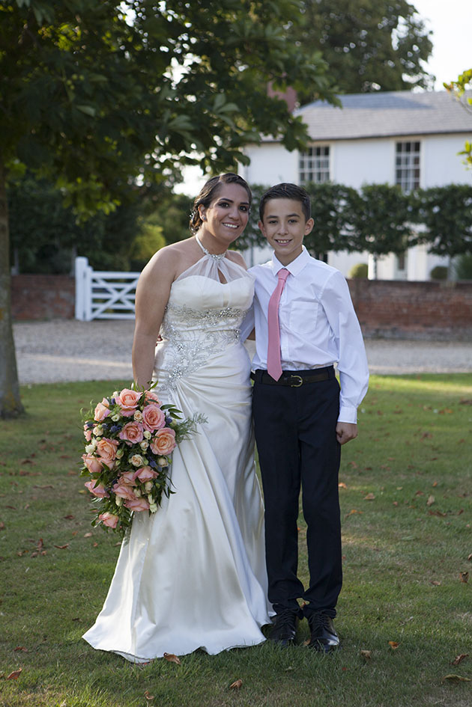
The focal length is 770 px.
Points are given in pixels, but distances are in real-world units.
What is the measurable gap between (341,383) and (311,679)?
138cm

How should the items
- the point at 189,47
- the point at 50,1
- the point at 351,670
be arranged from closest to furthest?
1. the point at 351,670
2. the point at 50,1
3. the point at 189,47

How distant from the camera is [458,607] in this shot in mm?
4355

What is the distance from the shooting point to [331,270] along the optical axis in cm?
379

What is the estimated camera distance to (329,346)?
3.84 m

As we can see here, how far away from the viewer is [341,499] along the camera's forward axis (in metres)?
6.64

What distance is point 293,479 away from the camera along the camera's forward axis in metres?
3.92

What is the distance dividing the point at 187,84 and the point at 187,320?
180 inches

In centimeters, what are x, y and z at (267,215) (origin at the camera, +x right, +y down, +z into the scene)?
(16, -68, 384)

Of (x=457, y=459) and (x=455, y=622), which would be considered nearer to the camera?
(x=455, y=622)

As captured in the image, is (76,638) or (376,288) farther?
(376,288)

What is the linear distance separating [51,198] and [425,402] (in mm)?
18166

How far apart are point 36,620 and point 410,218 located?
1981 centimetres

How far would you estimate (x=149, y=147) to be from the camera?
7.91 metres

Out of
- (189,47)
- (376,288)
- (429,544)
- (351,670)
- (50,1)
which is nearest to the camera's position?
(351,670)

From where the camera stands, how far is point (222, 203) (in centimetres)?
390

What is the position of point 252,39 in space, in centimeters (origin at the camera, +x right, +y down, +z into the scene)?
(16, -320, 786)

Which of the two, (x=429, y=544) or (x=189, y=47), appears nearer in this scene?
(x=429, y=544)

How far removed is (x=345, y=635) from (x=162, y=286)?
79.3 inches

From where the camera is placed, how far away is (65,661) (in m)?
3.66

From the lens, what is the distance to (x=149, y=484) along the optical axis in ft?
12.0

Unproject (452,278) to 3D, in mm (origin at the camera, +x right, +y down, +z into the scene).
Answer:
(7552, -2608, 26906)

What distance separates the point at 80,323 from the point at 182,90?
635 inches
